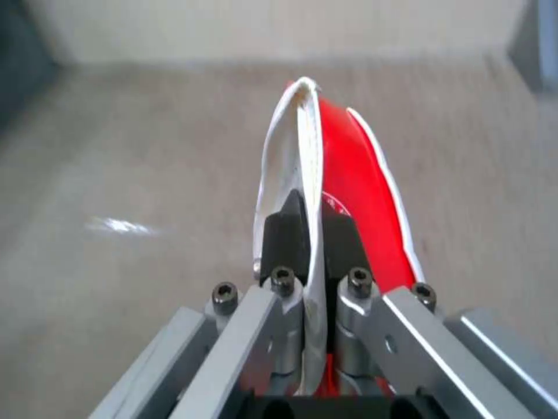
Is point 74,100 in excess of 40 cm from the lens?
yes
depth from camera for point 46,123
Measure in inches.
23.2 in
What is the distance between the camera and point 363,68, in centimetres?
53.8 cm
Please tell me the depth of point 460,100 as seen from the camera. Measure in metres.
0.460 m
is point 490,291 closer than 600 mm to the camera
yes
